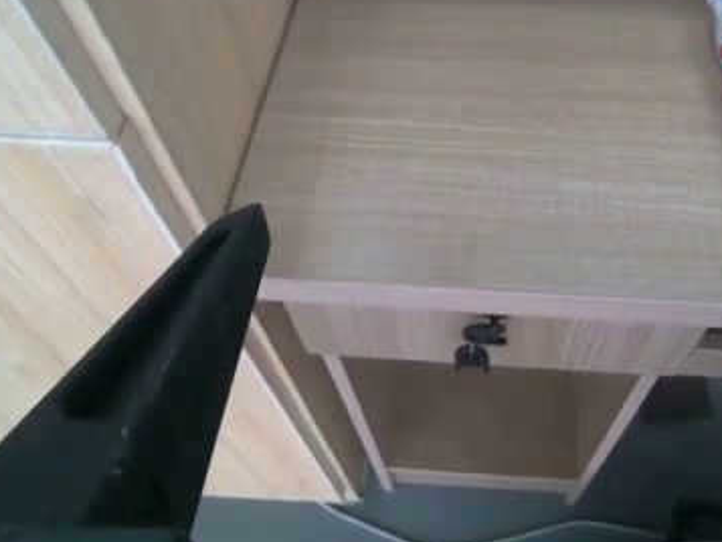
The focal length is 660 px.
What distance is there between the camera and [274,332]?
1.767 feet

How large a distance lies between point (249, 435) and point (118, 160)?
0.450m

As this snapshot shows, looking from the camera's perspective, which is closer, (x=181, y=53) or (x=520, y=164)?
(x=181, y=53)

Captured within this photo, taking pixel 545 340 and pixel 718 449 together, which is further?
pixel 718 449

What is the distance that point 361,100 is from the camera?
0.465 m

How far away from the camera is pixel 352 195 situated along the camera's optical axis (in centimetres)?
42.3

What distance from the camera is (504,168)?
1.382ft

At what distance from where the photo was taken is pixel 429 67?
0.476 meters

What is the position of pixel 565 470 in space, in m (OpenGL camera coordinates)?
(0.279, -0.273, -0.884)

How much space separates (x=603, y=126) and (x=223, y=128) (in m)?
0.248

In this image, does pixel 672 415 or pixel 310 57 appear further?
pixel 672 415

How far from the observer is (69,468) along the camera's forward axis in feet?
0.263

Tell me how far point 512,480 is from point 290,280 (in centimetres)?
65.3

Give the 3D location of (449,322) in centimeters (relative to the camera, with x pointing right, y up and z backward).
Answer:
(6.0, -3.4, -43.5)

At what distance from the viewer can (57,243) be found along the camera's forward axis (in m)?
0.408

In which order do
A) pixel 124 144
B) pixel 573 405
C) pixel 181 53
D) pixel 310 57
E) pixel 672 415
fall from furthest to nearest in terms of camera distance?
1. pixel 672 415
2. pixel 573 405
3. pixel 310 57
4. pixel 181 53
5. pixel 124 144

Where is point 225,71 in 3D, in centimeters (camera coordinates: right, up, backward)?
(-8.0, 12.1, -41.6)

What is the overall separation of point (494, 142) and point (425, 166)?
1.98 inches

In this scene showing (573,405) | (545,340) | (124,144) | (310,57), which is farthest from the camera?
(573,405)

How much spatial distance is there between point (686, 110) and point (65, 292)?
43.3 cm

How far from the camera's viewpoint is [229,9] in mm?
413

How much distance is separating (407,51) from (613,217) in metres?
0.201

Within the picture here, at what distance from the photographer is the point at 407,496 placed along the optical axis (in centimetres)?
100.9
